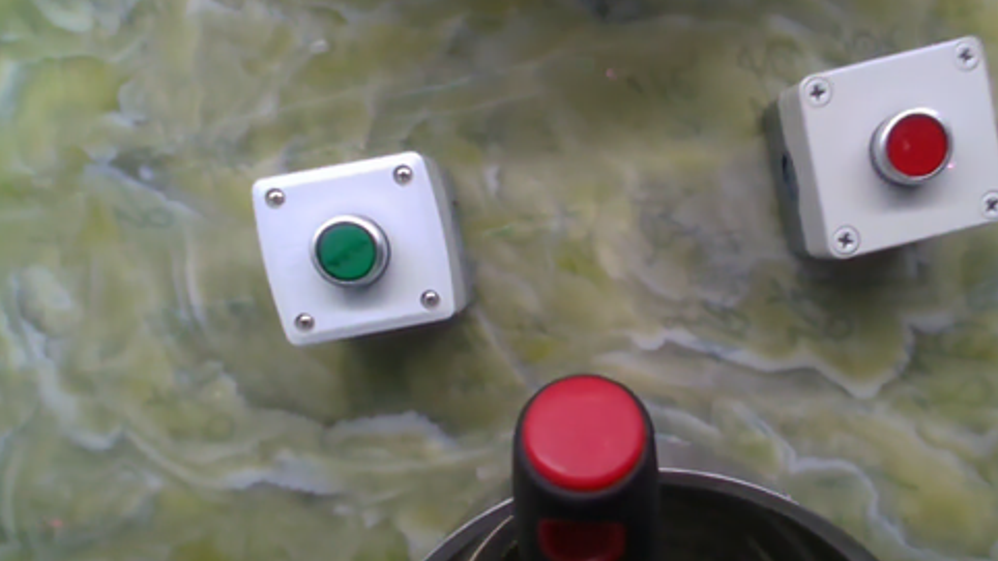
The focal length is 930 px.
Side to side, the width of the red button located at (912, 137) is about 1.1 in.
